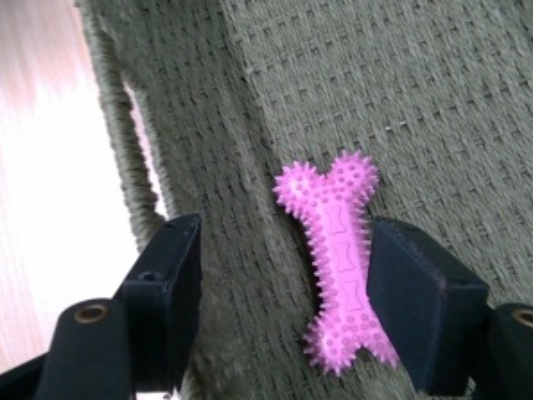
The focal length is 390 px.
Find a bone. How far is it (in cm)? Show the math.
Pixel: (338, 260)
Edges: (324, 173), (348, 366)
Apparent size = √((348 - 324)² + (366 - 173)²) = 194 px
Physical size ≈ 10.1 cm
Distance from the camera = focal length × physical size / apparent size = 390 × 10.1 / 194 = 20.3 cm
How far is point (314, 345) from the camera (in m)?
0.202
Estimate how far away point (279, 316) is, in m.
0.232
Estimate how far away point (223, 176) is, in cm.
25.5
